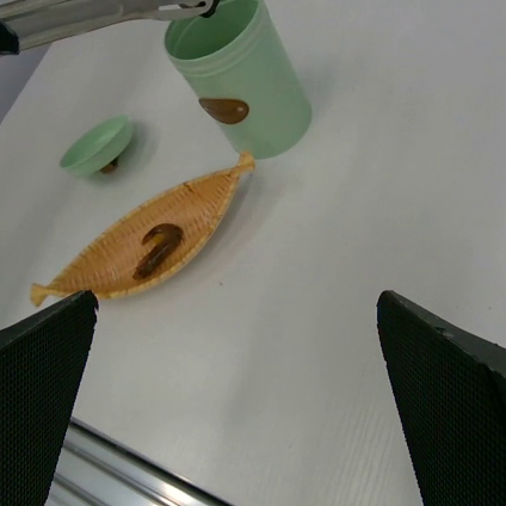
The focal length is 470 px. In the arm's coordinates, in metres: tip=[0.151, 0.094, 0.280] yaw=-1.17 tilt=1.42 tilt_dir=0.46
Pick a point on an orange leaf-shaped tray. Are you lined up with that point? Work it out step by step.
Orange leaf-shaped tray: at (195, 204)
Going straight down, the gripper lands at: (377, 422)
Gap right in the image ≈ -0.164 m
Gap up in the image ≈ 0.240 m
Image right, in the arm's axes = (cos(yaw), sin(yaw)) = (cos(-1.17), sin(-1.17)) = (0.390, -0.921)
Image up, in the arm's axes = (-sin(yaw), cos(yaw)) = (0.921, 0.390)
Move = gap right × image right + gap up × image up = -0.164 × (0.390, -0.921) + 0.240 × (0.921, 0.390) = (0.157, 0.245) m
New position = tip + move = (0.151, 0.094) + (0.157, 0.245) = (0.308, 0.339) m
Distance to move = √(0.157² + 0.245²) = 0.291 m
Lined up (within 0.02 m)? 0.291 ≥ 0.02, so no
